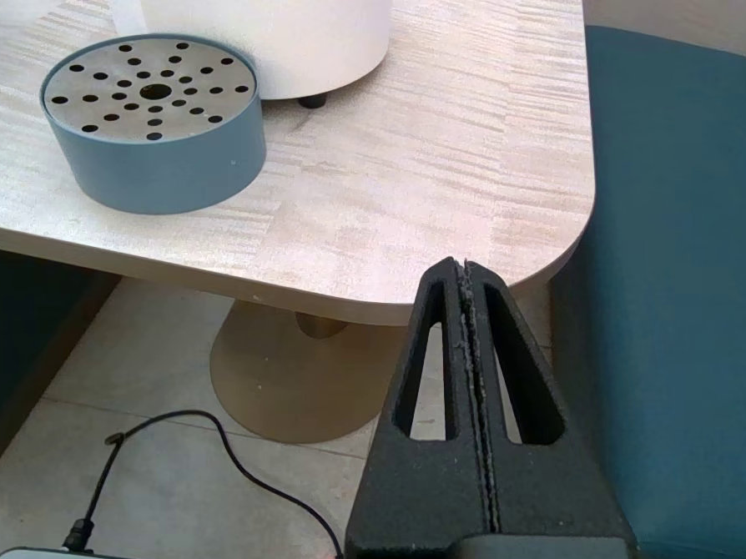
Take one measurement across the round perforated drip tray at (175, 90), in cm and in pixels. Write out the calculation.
Physical span ≈ 11.7 cm
Endpoints: (44, 90), (254, 90)
Apparent span = 254 − 44 = 210 px
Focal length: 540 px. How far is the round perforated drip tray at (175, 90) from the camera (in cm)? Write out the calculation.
Distance from the camera = focal length × physical span ÷ apparent span = 540 × 11.7 ÷ 210 = 30.1 cm
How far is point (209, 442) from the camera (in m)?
0.95
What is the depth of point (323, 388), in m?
1.03
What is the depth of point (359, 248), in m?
0.31
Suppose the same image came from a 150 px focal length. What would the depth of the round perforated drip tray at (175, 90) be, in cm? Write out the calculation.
Distance from the camera = focal length × physical span ÷ apparent span = 150 × 11.7 ÷ 210 = 8.4 cm
